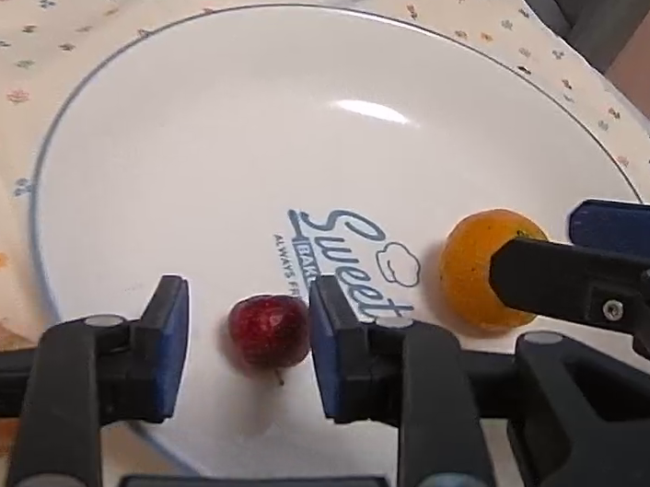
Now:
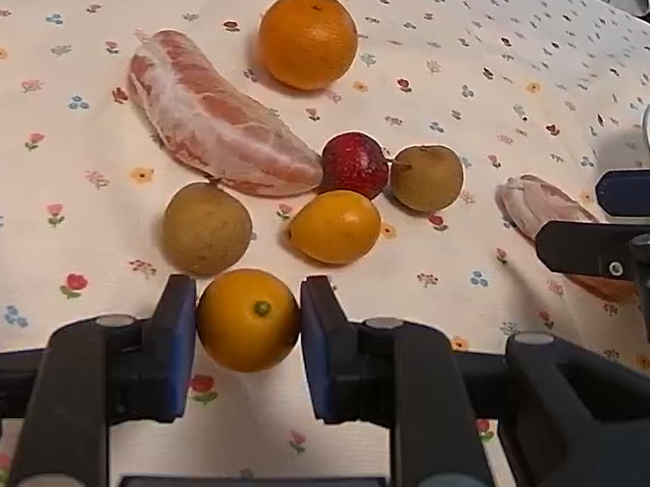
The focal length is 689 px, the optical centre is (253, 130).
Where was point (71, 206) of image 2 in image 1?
out of view
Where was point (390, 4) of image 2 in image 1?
out of view
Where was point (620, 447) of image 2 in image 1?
on the gripper
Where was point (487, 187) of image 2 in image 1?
out of view
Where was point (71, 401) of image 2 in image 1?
on the gripper
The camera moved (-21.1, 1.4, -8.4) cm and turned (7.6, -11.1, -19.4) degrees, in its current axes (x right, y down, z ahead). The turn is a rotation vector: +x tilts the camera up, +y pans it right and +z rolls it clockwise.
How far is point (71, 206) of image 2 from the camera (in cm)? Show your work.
Match in image 1: out of view, so can't triangulate
Depth ≈ 20.6 cm
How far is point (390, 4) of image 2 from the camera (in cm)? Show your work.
Match in image 1: out of view, so can't triangulate
Depth ≈ 39.3 cm
